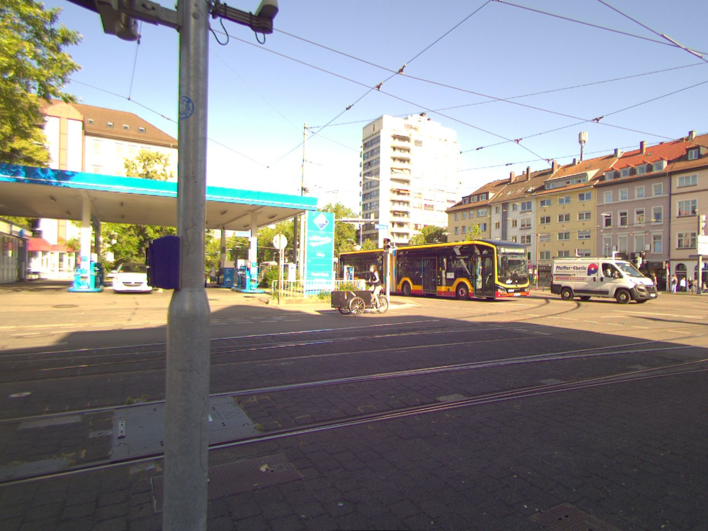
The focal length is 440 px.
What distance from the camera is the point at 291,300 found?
1832 cm

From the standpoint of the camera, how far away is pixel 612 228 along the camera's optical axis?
194 feet

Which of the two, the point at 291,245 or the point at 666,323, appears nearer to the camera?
the point at 666,323

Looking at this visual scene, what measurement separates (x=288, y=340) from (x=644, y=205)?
62045 mm

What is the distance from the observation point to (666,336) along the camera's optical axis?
897 centimetres

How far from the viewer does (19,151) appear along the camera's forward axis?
173 feet

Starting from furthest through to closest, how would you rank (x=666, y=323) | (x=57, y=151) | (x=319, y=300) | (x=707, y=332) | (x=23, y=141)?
(x=57, y=151), (x=23, y=141), (x=319, y=300), (x=666, y=323), (x=707, y=332)

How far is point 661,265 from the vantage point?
5023 centimetres

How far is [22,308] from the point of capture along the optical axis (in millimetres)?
14380

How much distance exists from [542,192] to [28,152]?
67.7m

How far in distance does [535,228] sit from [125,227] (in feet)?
194

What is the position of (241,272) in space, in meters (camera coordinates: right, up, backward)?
(-6.73, -0.44, -26.54)

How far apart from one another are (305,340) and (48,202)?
973 inches

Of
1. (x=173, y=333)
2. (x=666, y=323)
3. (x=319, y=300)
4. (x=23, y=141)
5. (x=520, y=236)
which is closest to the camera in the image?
(x=173, y=333)

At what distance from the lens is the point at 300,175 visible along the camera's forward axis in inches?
1288

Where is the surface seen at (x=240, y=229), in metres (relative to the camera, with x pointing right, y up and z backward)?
(-10.94, 3.33, -42.89)

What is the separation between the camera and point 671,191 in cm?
5237

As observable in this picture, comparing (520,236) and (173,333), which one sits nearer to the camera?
(173,333)

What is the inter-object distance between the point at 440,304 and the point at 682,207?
5004 cm

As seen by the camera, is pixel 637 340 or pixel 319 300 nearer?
pixel 637 340

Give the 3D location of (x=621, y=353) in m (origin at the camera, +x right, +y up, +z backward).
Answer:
(4.56, -1.44, -7.18)

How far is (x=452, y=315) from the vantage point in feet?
42.0

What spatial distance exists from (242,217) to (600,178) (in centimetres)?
5292
